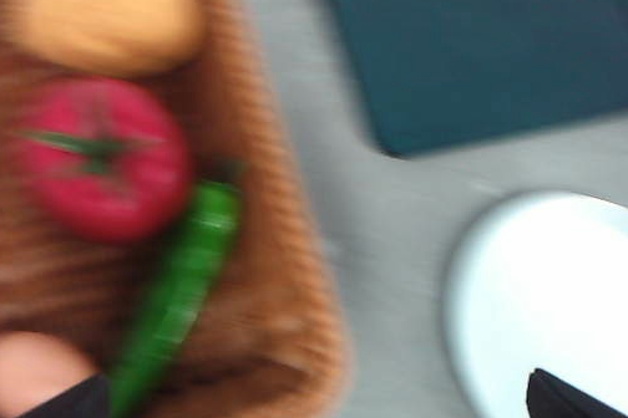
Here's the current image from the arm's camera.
Question: Along the approach direction, how far must the gripper still advance to reach the white plate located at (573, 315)?
Answer: Approximately 9.0 inches

Question: What planar nudge makes the fingers point straight at the tomato?
Answer: Left 4.1 inches and up 0.7 inches

Question: How far must you still advance to be level with the tomato?
Answer: Approximately 6.6 inches

Question: Is the tool tip closer to the dark rectangular tray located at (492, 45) or the egg?
Answer: The egg

Question: What's the straight-line gap from fingertip to the green chili pepper?
Answer: Approximately 7.5 inches

Question: Tell me the sideways offset of the white plate relative to the end effector.
Answer: Right 6.5 inches

Question: aim check on the wicker basket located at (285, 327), tolerance 2 inches
(yes/no)
Answer: No

Question: Suppose you drive the end effector forward by 20 inches. Would you still come up short of the wicker basket? (yes/no)
Answer: No

